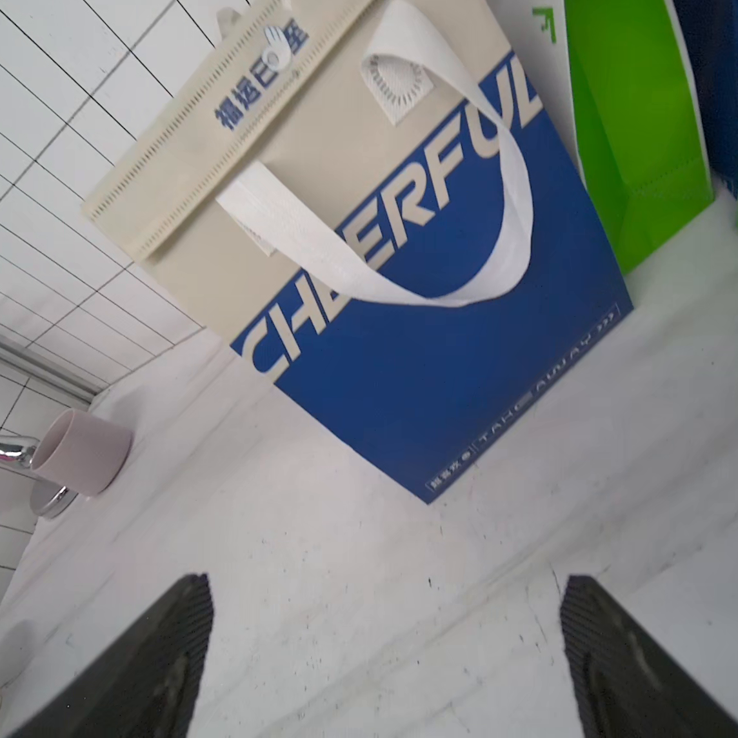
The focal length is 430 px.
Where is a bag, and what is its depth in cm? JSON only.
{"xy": [359, 118], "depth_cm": 20.1}
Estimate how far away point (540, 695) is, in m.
0.228
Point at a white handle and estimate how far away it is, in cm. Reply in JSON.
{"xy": [256, 199], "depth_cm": 19.6}
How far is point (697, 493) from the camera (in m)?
0.234
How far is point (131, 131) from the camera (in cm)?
52.9
